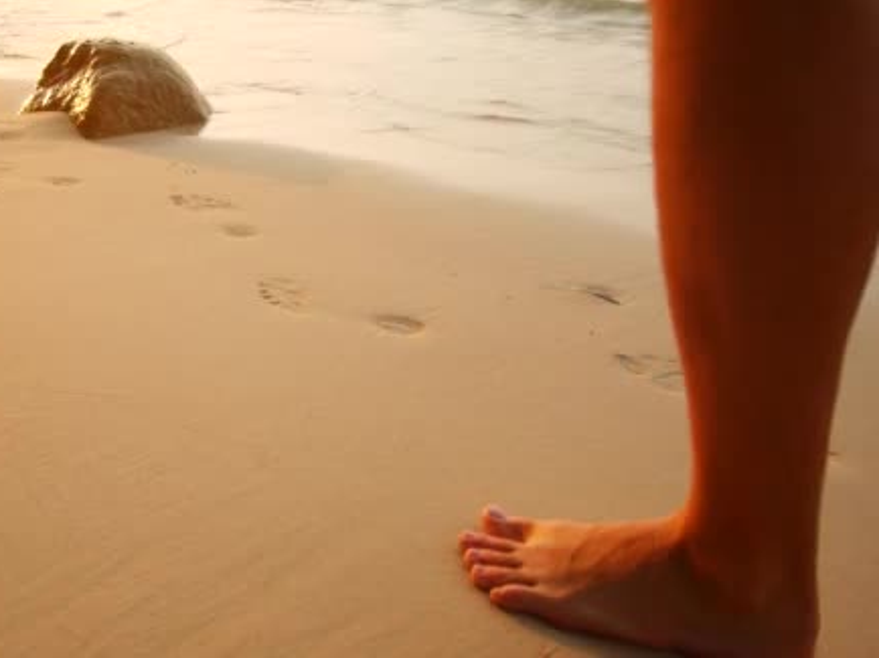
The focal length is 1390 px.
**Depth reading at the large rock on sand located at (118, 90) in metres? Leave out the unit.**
3.40

